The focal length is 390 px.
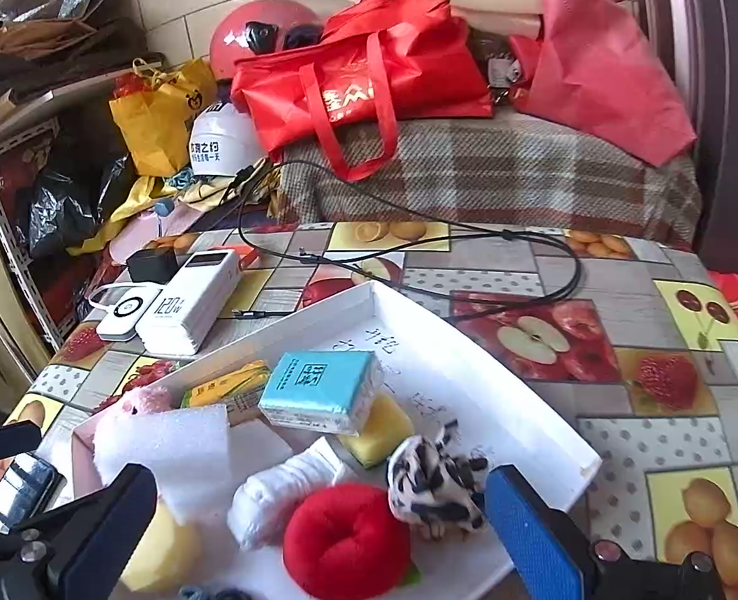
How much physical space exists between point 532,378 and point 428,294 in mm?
147

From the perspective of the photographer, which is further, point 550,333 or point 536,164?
point 536,164

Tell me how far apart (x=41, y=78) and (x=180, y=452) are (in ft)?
2.605

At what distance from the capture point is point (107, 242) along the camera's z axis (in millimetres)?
864

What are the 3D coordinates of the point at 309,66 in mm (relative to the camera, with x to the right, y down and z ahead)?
(-81, -378, 545)

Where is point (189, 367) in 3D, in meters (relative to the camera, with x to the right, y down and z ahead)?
(-0.144, 0.052, 0.289)

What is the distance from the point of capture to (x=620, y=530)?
0.624 ft

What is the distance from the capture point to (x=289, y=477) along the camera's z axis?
0.653 ft

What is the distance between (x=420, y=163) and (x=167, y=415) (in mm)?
523

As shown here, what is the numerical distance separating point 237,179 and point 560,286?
0.614 m

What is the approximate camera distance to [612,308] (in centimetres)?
36.5

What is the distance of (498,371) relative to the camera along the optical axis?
26.2cm

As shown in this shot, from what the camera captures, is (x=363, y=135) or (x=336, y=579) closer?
(x=336, y=579)

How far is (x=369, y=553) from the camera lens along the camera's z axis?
0.163 meters

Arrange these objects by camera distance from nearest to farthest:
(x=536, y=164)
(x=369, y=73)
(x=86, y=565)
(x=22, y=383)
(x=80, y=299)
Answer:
(x=86, y=565) → (x=369, y=73) → (x=536, y=164) → (x=80, y=299) → (x=22, y=383)

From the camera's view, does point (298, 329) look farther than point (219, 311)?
No

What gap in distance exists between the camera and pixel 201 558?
19.3 centimetres

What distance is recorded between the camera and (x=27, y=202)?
27.64 inches

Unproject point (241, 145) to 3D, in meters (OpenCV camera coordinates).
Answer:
(-0.245, -0.319, 0.720)

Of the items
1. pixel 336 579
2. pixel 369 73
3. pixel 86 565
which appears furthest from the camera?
pixel 369 73

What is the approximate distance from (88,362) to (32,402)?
0.087 m

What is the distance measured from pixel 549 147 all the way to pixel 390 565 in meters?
0.578

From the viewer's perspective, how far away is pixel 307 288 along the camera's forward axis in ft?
1.441
